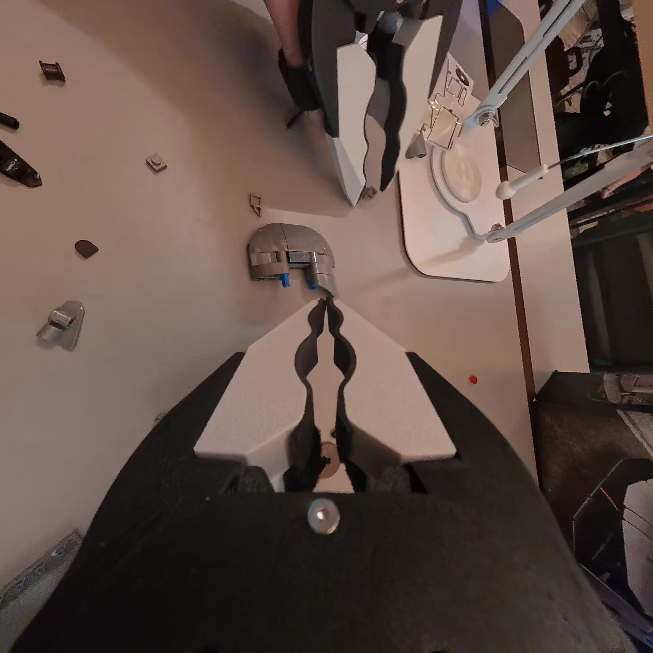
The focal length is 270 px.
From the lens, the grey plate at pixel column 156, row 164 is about 16.4 centimetres away.
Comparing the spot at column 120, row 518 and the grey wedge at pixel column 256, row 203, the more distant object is the grey wedge at pixel column 256, row 203.
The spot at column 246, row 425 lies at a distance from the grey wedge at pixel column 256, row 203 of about 17.0 centimetres.
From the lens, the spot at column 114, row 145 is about 15.7 centimetres away.
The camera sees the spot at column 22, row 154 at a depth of 13.9 centimetres.
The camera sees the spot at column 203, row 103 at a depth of 18.4 centimetres.
